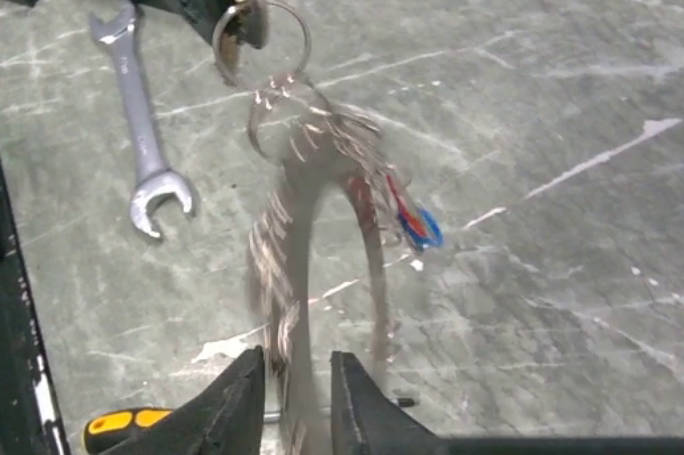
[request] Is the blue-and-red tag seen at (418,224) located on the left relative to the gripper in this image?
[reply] Nope
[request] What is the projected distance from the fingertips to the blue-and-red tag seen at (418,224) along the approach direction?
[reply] Roughly 18.4 centimetres ahead of the tips.
